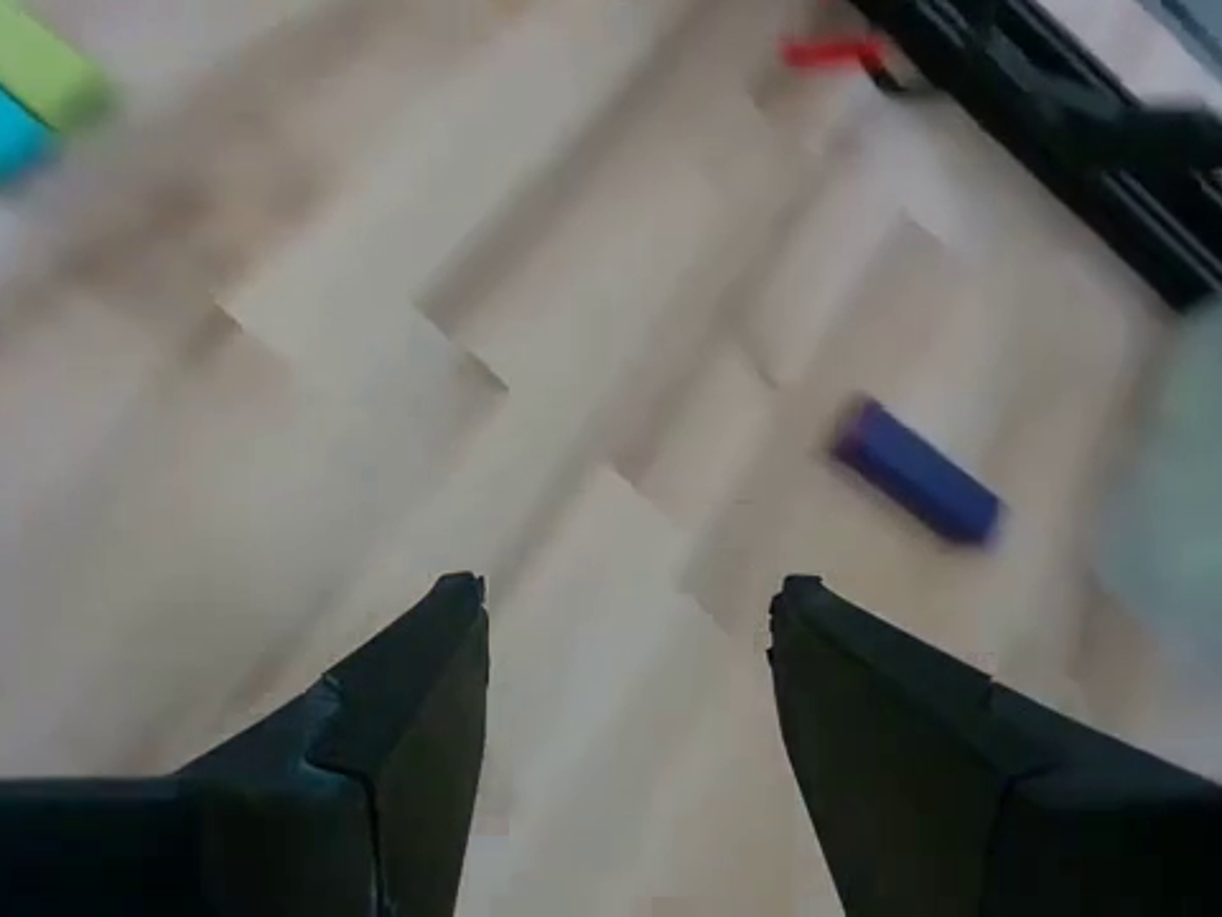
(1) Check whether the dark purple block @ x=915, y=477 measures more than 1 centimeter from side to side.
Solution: yes
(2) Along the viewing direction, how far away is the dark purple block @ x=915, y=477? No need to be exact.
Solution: 32 centimeters
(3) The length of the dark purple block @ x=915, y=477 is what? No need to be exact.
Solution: 8 centimeters
